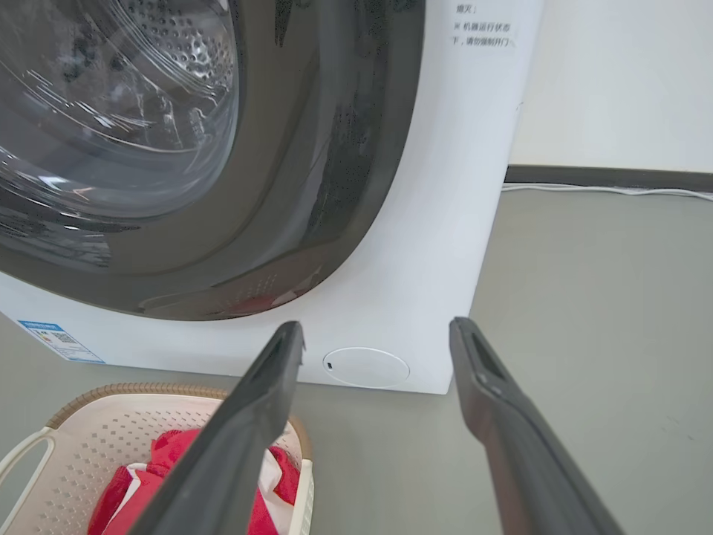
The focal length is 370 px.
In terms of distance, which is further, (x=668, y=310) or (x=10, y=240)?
(x=668, y=310)

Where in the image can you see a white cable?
[675, 193]

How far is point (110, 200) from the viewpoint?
1.046 ft

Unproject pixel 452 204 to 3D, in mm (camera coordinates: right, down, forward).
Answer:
(65, -42, 241)

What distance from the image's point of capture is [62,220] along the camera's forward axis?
325 millimetres

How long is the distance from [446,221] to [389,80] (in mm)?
124

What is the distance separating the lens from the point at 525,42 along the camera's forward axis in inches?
6.50

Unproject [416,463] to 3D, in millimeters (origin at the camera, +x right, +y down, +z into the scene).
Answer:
(78, 253, 465)

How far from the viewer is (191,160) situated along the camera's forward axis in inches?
11.18

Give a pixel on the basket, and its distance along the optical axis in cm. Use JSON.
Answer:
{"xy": [109, 438], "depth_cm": 43.0}

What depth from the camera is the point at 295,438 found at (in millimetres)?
376

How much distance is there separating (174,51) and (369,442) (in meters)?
0.472

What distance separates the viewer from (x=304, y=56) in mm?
152

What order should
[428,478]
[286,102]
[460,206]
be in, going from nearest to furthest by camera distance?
[286,102]
[460,206]
[428,478]

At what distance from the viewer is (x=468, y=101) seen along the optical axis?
18.8cm

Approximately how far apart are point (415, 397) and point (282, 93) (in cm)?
45.7

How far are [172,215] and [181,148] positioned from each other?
5.2 centimetres

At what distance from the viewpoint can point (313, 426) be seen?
50.7cm

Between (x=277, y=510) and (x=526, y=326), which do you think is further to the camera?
(x=526, y=326)
